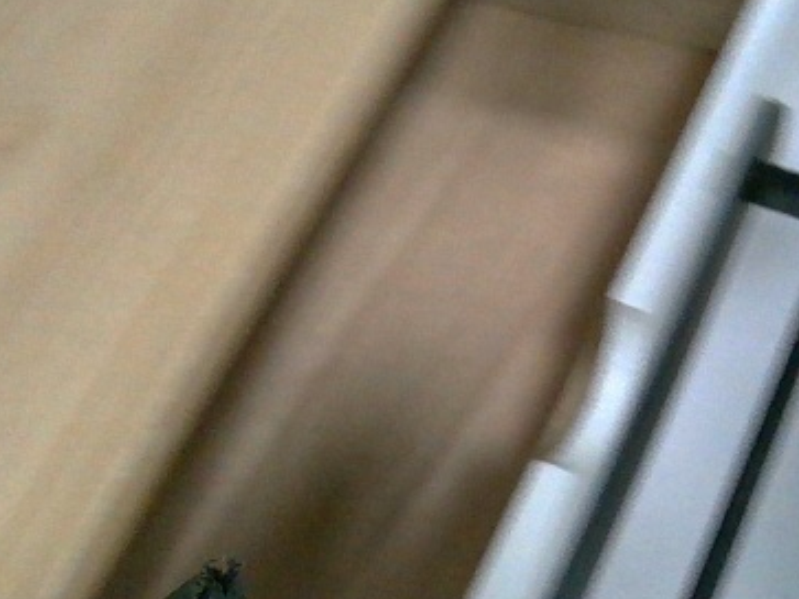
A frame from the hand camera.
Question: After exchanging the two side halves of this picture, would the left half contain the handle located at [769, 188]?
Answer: Yes

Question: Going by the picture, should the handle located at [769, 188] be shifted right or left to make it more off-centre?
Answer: Right

